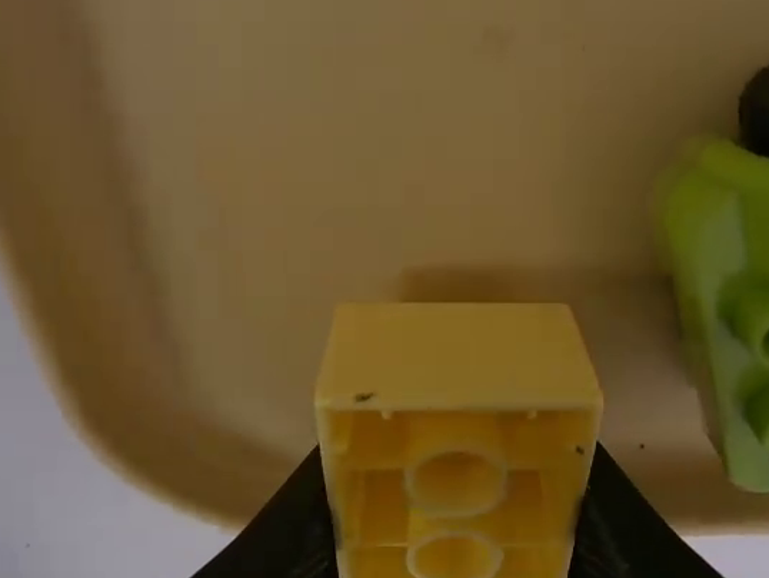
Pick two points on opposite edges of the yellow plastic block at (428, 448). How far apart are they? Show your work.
Actual size ≈ 3.3 cm
Edge pixels: (322, 448), (593, 448)
Size in the image = 593 - 322 = 271 px
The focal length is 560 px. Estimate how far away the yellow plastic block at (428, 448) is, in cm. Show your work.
Distance = focal length · actual size / size in the image = 560 · 3.3 / 271 = 6.8 cm
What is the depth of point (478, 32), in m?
0.068
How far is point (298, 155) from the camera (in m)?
0.075
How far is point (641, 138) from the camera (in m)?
0.075
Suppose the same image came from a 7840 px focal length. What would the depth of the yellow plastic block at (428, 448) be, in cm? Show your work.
Distance = focal length · actual size / size in the image = 7840 · 3.3 / 271 = 95.5 cm
